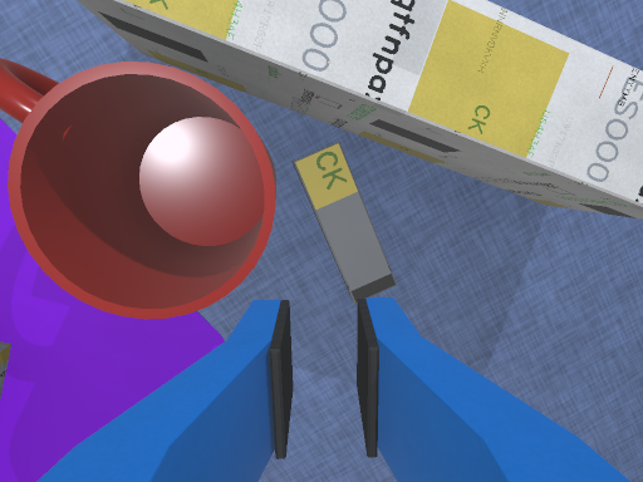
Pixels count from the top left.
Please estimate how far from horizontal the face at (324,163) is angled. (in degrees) 0
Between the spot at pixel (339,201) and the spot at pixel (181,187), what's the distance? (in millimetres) 77
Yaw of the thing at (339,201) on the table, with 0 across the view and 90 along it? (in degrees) 67
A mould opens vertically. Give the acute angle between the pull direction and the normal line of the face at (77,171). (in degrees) 90
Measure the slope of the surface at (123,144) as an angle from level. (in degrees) 90
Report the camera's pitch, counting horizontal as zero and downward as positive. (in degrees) 78
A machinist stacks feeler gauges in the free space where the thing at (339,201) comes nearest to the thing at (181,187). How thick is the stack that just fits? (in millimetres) 9
